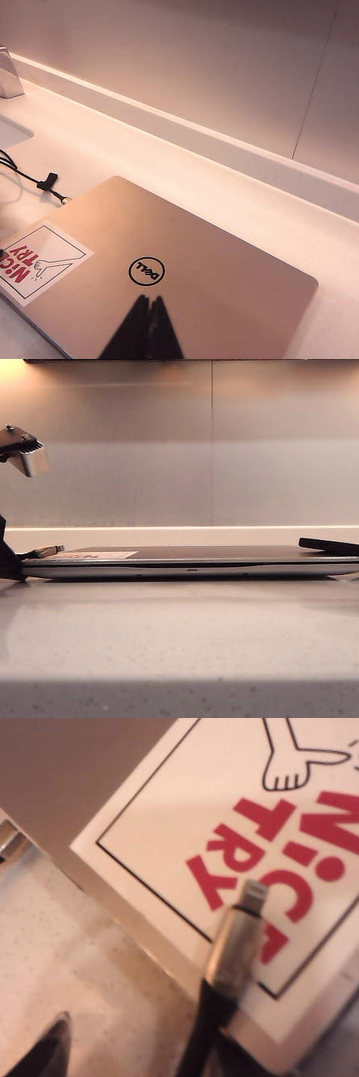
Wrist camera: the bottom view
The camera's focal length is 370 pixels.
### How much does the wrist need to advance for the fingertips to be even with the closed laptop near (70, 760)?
Approximately 0.088 meters.

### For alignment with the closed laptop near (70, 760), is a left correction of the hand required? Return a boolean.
true

